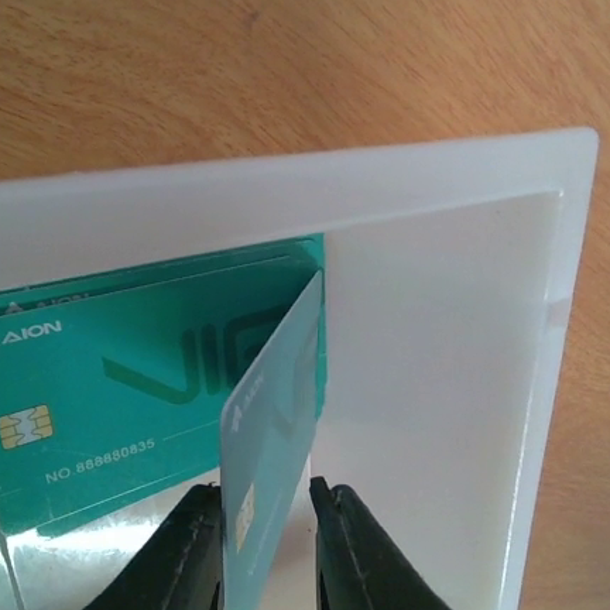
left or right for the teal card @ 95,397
left
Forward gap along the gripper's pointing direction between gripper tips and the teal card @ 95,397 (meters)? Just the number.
0.039
